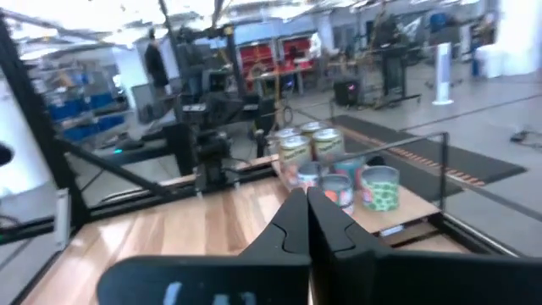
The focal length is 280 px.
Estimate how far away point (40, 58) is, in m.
3.782
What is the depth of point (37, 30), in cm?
367.2
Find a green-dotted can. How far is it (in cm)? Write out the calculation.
Position in the image: (378, 176)
Opposite edges: (380, 166), (380, 210)
Size in pixels = 210 − 166 = 44 px
True size ≈ 7.9 cm
Depth = focal length × true size ÷ size in pixels = 280 × 7.9 ÷ 44 = 50.3 cm
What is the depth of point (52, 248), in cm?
62.4
